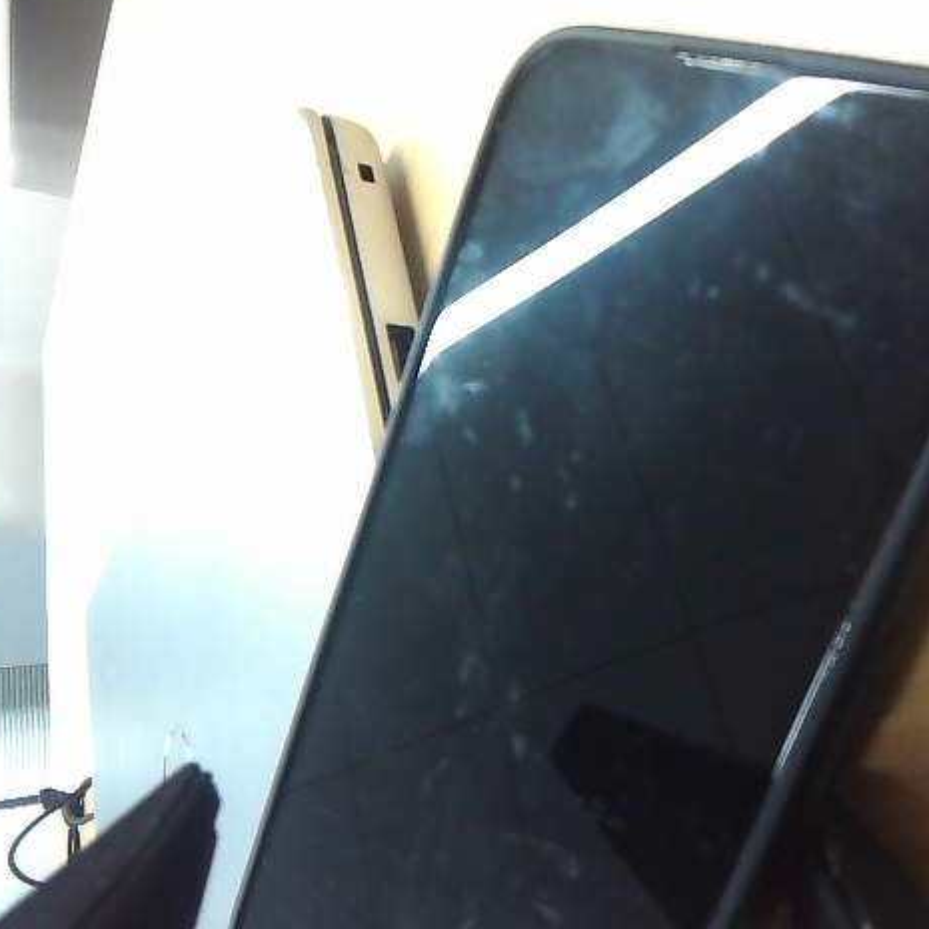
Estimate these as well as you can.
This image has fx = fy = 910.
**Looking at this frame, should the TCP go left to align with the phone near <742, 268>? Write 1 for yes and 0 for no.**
0

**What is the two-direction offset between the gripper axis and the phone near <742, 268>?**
Right 24 mm; up 49 mm.

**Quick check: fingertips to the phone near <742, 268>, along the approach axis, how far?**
26 mm.

